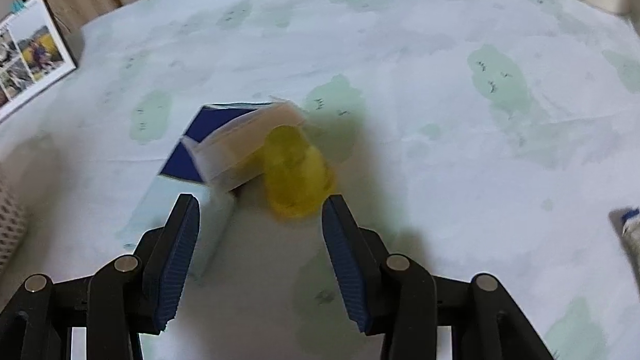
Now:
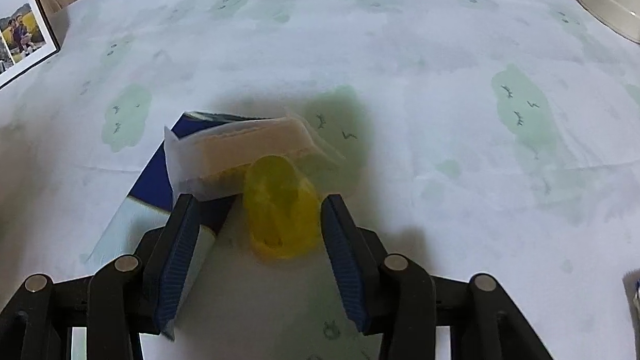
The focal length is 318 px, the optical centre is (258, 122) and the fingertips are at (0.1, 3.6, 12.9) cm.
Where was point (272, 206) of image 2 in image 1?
[285, 169]
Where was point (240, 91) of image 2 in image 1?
[250, 86]
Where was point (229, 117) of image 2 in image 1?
[242, 104]
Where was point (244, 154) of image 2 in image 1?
[254, 140]
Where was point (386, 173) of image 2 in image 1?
[376, 138]
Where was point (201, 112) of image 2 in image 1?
[218, 103]
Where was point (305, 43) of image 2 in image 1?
[304, 43]
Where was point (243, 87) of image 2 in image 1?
[253, 82]
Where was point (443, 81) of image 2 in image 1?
[426, 62]
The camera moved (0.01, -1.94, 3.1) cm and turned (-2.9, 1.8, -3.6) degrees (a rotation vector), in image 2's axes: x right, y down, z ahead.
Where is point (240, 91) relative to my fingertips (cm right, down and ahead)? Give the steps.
In image 1: (250, 86)
Lens distortion: small
Corrected for the turn = (250, 86) rotated by (2.9, -1.8, 3.6) degrees = (243, 69)
Parallax in y = 69 - 91 = -22 px
Pixels from centre = 69 - 122 = -53 px
Depth = (focal length * move down - pixels from centre * move ahead) / parallax = (318 * (-1.94) - (-53) * 3.1) / (-22) = (-616.92 - (-164.3)) / (-22) = -452.62 / (-22) = 20.6 cm
Right of the camera = (x - centre x) * depth / focal length = (240 - 258) * 20.6 / 318 = -1.2 cm
Down from the camera = (y - centre y) * depth / focal length = (91 - 122) * 20.6 / 318 = -2.0 cm
Offset = (right, down, depth) - fingertips = (-1.2, -2.0, 20.6) - (0.1, 3.6, 12.9) = (-1.3, -5.6, 7.7) cm
Is that point where the fingertips would close? no
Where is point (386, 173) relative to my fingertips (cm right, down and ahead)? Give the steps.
In image 1: (376, 138)
Lens distortion: small
Corrected for the turn = (376, 138) rotated by (2.9, -1.8, 3.6) degrees = (364, 129)
Parallax in y = 129 - 173 = -44 px
Pixels from centre = 129 - 122 = 7 px
Depth = (focal length * move down - pixels from centre * move ahead) / parallax = (318 * (-1.94) - 7 * 3.1) / (-44) = (-616.92 - 21.7) / (-44) = -638.62 / (-44) = 14.5 cm
Right of the camera ≈ 6.2 cm
Down from the camera ≈ 2.5 cm
Offset = (right, down, depth) - fingertips = (6.2, 2.5, 14.5) - (0.1, 3.6, 12.9) = (6.1, -1.1, 1.6) cm
Is that point where the fingertips would close? no
